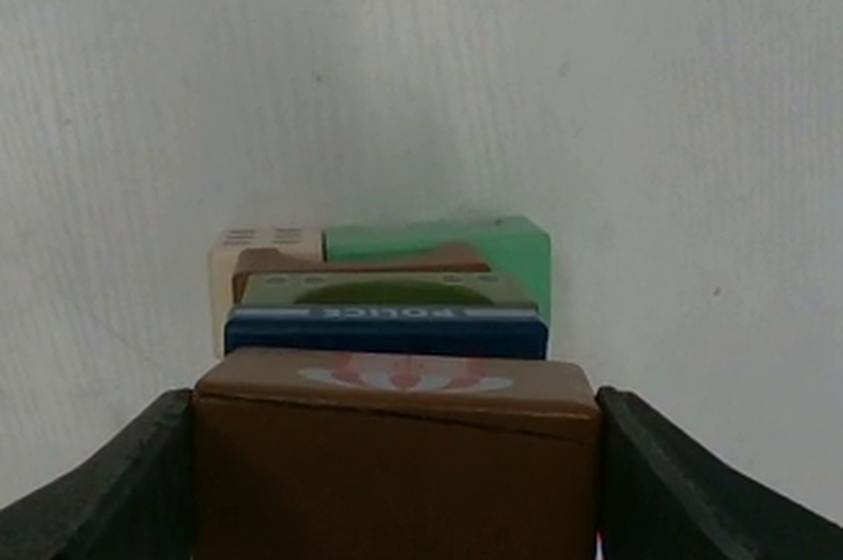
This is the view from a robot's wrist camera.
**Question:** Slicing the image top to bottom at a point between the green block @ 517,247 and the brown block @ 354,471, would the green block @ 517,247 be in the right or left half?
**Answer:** right

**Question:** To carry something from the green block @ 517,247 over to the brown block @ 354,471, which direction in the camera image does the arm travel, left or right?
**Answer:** left

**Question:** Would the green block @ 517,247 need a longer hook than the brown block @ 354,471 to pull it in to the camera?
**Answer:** yes

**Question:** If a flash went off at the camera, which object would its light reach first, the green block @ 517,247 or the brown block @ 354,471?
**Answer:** the brown block

